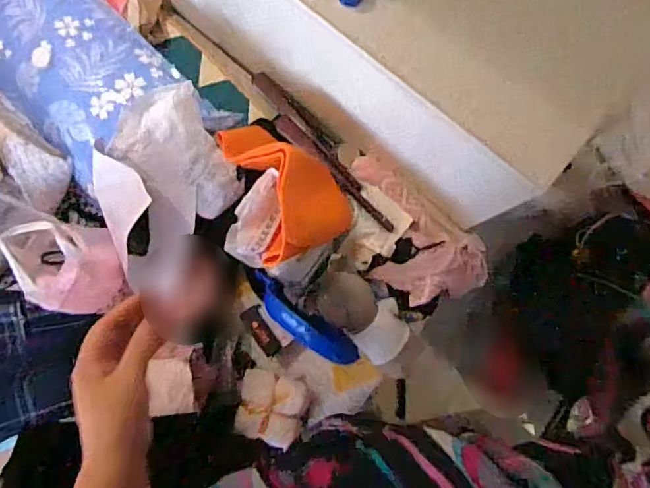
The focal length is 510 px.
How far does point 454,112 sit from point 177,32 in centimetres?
74.8

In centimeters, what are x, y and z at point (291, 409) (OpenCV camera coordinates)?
(-6.7, 32.5, 100.9)

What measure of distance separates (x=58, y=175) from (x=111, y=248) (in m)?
0.21

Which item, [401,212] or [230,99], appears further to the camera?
[230,99]

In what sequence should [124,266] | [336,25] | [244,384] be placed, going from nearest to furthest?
[336,25]
[124,266]
[244,384]

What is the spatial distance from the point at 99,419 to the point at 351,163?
29.46 inches

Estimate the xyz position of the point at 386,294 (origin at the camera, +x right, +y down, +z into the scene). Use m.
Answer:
(0.122, 0.100, 1.015)

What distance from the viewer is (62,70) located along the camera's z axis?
0.96 meters

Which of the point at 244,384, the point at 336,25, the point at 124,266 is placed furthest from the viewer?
the point at 244,384

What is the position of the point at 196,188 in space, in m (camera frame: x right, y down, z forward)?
(-0.238, -0.102, 0.954)

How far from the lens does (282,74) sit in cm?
105.2

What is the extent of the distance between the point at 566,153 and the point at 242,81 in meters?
0.73

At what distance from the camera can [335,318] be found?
3.322 ft

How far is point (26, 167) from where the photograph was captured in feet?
3.18

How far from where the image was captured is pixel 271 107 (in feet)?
3.65

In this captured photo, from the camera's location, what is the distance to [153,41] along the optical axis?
3.686 ft

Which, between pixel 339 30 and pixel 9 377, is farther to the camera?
pixel 9 377

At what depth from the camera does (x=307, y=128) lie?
1107mm

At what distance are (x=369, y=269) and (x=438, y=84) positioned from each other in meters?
0.43

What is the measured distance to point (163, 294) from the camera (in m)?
0.97

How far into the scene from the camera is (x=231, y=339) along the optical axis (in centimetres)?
105.4

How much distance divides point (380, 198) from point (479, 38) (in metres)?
0.40

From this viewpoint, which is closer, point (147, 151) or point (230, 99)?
point (147, 151)
